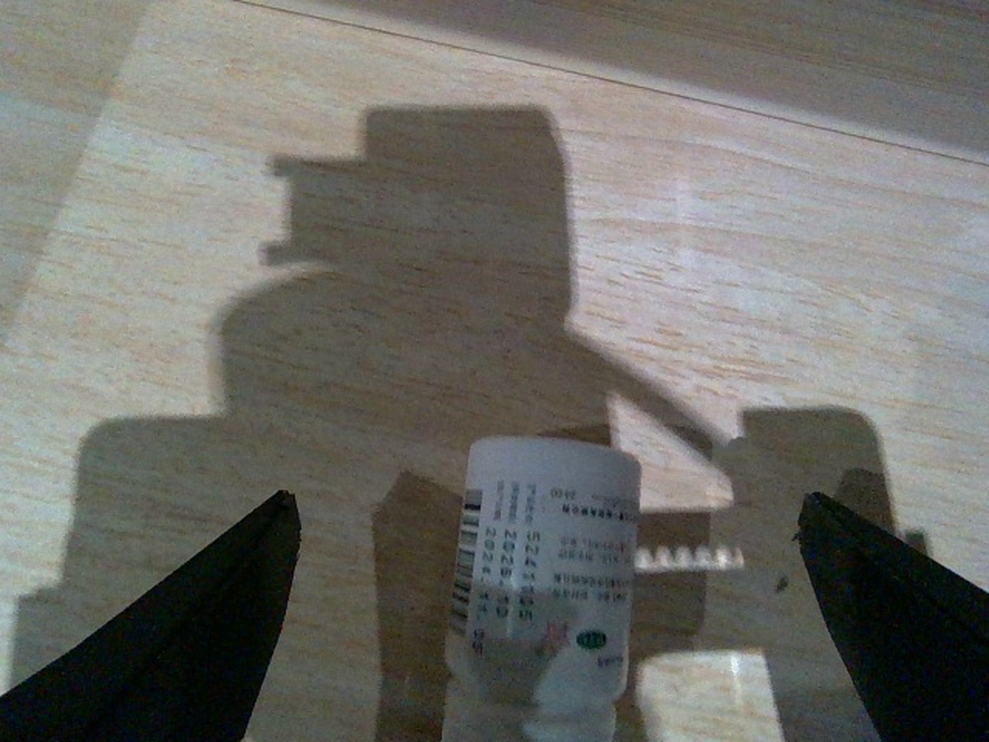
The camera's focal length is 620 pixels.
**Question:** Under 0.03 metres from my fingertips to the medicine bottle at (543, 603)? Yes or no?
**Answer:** Yes.

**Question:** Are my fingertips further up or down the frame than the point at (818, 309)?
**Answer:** Down.

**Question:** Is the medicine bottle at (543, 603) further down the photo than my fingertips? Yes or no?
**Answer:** Yes.

